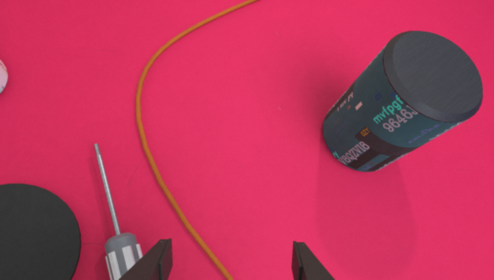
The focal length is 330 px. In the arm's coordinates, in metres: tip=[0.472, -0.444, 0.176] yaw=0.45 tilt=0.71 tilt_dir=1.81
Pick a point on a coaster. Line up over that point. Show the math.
Coaster: at (36, 234)
Going straight down, the gripper lands at: (212, 264)
Error right in the picture ≈ -0.124 m
Error up in the picture ≈ 0.017 m
Picture right, in the arm's axes = (cos(yaw), sin(yaw)) = (cos(0.45), sin(0.45)) = (0.900, 0.435)
Picture up, in the arm's axes = (-sin(yaw), cos(yaw)) = (-0.435, 0.900)
Move = error right × picture right + error up × picture up = -0.124 × (0.900, 0.435) + 0.017 × (-0.435, 0.900) = (-0.119, -0.039) m
New position = tip + move = (0.472, -0.444) + (-0.119, -0.039) = (0.353, -0.483) m
Distance to move = √((-0.119)² + (-0.039)²) = 0.125 m
Lined up before the move (within 0.02 m)? 0.125 ≥ 0.02, so no
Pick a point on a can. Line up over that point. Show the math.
Can: at (402, 101)
Going straight down, the gripper lands at: (212, 264)
Error right in the picture ≈ 0.105 m
Error up in the picture ≈ 0.095 m
Picture right, in the arm's axes = (cos(yaw), sin(yaw)) = (cos(0.45), sin(0.45)) = (0.900, 0.435)
Picture up, in the arm's axes = (-sin(yaw), cos(yaw)) = (-0.435, 0.900)
Move = error right × picture right + error up × picture up = 0.105 × (0.900, 0.435) + 0.095 × (-0.435, 0.900) = (0.053, 0.131) m
New position = tip + move = (0.472, -0.444) + (0.053, 0.131) = (0.525, -0.313) m
Distance to move = √(0.053² + 0.131²) = 0.141 m
Lined up before the move (within 0.02 m)? 0.141 ≥ 0.02, so no
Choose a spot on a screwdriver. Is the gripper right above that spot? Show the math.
Screwdriver: at (121, 244)
Going straight down, the gripper lands at: (212, 264)
Error right in the picture ≈ -0.064 m
Error up in the picture ≈ 0.010 m
Picture right, in the arm's axes = (cos(yaw), sin(yaw)) = (cos(0.45), sin(0.45)) = (0.900, 0.435)
Picture up, in the arm's axes = (-sin(yaw), cos(yaw)) = (-0.435, 0.900)
Move = error right × picture right + error up × picture up = -0.064 × (0.900, 0.435) + 0.010 × (-0.435, 0.900) = (-0.062, -0.019) m
New position = tip + move = (0.472, -0.444) + (-0.062, -0.019) = (0.410, -0.463) m
Distance to move = √((-0.062)² + (-0.019)²) = 0.065 m
Lined up (within 0.02 m)? 0.065 ≥ 0.02, so no
